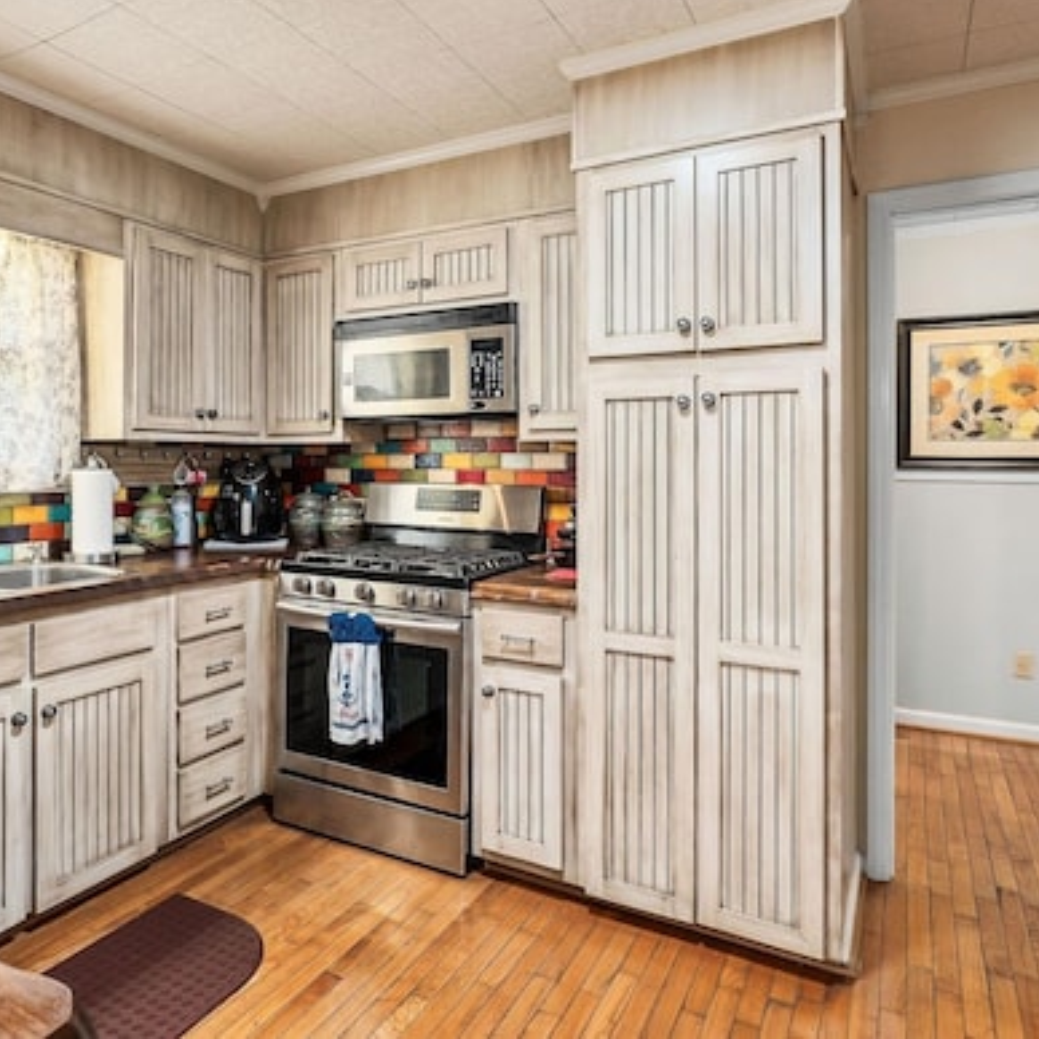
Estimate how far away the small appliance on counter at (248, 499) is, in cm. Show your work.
Opposite edges: (246, 454), (246, 543)
Real span ≈ 36.1 cm
Span in pixels = 543 - 454 = 89 px
Focal length ≈ 840 px
Distance = focal length × real span / span in pixels = 840 × 36.1 / 89 = 340.7 cm
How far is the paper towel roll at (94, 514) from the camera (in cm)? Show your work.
Opposite edges: (95, 467), (89, 562)
Real span ≈ 32.2 cm
Span in pixels = √((95 - 89)² + (562 - 467)²) = 95 px
Distance = focal length × real span / span in pixels = 840 × 32.2 / 95 = 284.7 cm
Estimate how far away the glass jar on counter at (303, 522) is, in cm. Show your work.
Opposite edges: (307, 488), (303, 549)
Real span ≈ 25.4 cm
Span in pixels = √((307 - 303)² + (549 - 488)²) = 61 px
Distance = focal length × real span / span in pixels = 840 × 25.4 / 61 = 349.8 cm
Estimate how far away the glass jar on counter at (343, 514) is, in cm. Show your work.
Opposite edges: (342, 489), (342, 547)
Real span ≈ 23.8 cm
Span in pixels = 547 - 489 = 58 px
Distance = focal length × real span / span in pixels = 840 × 23.8 / 58 = 344.7 cm
